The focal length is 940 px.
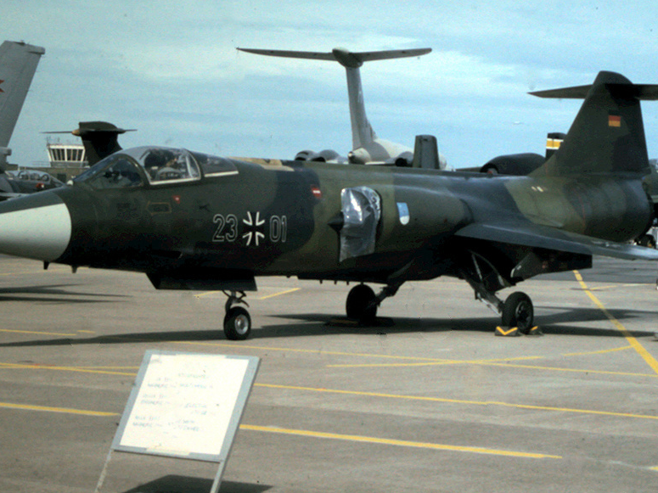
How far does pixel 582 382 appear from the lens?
11.0 metres

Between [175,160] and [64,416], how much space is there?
5596 millimetres

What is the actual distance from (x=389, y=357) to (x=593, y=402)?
3686 mm

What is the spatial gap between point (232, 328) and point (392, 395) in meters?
4.56

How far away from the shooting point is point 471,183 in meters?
17.4

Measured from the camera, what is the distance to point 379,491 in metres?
5.94

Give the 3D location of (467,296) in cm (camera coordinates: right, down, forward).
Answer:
(363, 131, 2493)

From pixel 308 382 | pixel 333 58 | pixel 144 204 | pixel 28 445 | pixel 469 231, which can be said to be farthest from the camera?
pixel 333 58

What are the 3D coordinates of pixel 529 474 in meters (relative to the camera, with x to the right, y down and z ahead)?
(1.36, 1.55, 6.48)

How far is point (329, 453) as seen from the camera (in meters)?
7.03

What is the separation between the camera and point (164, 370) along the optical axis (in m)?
5.95

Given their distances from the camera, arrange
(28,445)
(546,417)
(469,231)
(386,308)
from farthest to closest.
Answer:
(386,308) > (469,231) > (546,417) > (28,445)

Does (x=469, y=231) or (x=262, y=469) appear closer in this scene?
(x=262, y=469)

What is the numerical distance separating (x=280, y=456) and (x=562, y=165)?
14012mm

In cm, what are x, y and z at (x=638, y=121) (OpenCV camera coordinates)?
(660, -266, 2024)

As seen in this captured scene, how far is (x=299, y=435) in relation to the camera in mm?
7666

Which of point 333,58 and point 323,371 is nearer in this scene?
point 323,371

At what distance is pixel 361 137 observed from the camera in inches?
1979

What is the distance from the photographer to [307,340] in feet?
48.1

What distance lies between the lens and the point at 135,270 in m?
12.9

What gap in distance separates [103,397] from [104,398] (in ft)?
0.14

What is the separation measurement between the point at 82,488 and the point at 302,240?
8724 mm

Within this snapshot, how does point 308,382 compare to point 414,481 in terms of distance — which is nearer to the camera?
point 414,481
